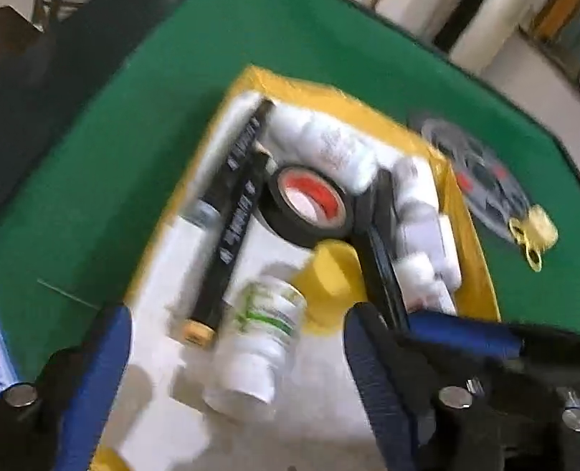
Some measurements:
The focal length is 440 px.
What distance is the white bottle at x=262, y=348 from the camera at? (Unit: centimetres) around 16.7 cm
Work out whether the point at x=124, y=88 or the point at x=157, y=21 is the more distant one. the point at x=157, y=21
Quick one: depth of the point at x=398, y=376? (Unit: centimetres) around 8.9 cm
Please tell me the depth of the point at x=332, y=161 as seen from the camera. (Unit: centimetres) around 28.2 cm
